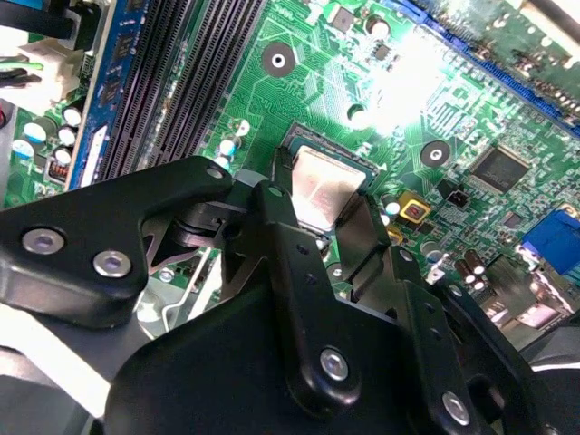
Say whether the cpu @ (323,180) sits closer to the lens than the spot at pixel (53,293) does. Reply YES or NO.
NO
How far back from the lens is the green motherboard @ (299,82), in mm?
134 mm
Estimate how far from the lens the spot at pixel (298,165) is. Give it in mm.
145 mm
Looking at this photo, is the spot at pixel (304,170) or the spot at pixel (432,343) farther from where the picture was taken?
the spot at pixel (304,170)
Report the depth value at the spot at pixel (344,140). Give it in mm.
147 mm
